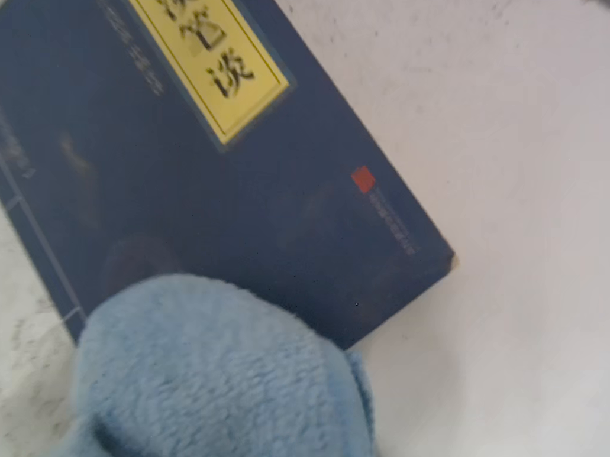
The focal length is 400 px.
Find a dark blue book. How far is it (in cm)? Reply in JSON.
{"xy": [196, 159], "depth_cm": 14.2}
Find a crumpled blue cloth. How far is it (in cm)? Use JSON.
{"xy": [228, 405], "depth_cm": 9.9}
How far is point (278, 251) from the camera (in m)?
0.14
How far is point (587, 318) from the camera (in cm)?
12.6
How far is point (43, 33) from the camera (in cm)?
15.7
